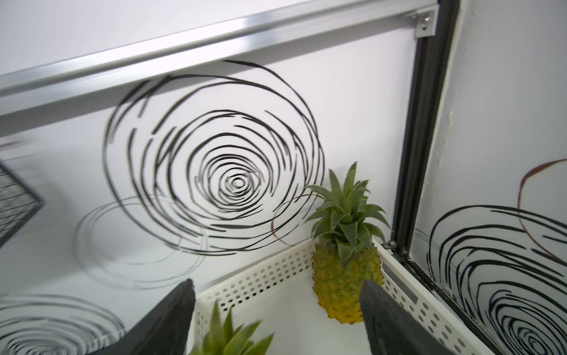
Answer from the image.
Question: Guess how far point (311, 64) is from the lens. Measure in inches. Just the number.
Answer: 11

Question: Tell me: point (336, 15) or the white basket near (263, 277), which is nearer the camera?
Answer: point (336, 15)

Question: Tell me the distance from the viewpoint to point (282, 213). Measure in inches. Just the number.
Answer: 15

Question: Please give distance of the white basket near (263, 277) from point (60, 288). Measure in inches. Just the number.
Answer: 14

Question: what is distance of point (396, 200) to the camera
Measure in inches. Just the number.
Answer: 16

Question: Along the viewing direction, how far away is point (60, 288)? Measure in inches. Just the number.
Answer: 13

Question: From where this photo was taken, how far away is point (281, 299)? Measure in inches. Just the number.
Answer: 15

